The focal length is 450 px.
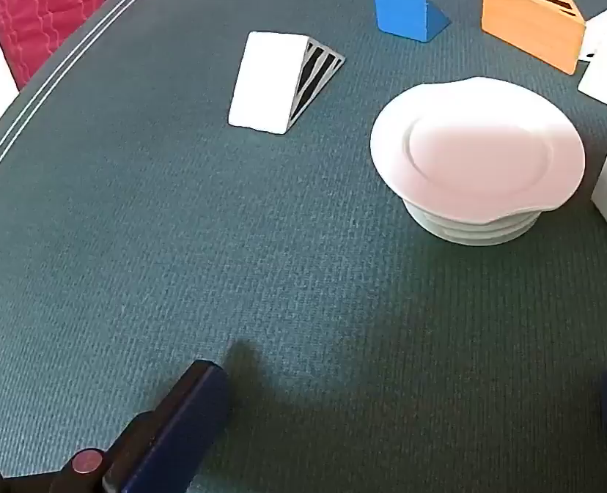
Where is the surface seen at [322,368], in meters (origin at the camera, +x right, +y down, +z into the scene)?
(0.004, 0.032, 0.117)

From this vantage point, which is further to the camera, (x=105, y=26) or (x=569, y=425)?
(x=105, y=26)

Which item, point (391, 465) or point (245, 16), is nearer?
point (391, 465)

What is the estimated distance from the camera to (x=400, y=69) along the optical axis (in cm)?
18.7

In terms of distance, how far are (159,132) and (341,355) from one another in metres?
0.134

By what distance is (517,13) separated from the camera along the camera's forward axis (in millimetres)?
171

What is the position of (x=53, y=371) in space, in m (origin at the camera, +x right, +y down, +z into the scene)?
(-0.088, 0.042, 0.134)

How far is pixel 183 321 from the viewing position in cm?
13.5

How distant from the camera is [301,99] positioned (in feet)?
0.576

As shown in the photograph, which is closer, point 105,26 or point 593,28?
point 593,28

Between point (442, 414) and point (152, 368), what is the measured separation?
83 mm

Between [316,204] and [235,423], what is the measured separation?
74mm

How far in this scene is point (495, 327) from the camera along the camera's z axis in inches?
4.38

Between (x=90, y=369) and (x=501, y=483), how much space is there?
0.123 metres

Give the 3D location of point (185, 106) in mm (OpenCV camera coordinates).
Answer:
(-58, -64, 203)

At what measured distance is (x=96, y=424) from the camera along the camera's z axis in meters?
0.120

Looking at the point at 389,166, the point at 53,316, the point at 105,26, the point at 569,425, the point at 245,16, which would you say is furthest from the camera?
the point at 105,26

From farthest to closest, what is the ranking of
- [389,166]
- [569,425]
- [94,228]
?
[94,228] → [389,166] → [569,425]

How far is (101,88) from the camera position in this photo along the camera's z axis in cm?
23.8

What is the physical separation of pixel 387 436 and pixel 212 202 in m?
0.099

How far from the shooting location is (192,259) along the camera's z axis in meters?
0.147

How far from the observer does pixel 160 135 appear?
0.194m

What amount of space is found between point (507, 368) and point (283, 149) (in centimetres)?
11.2
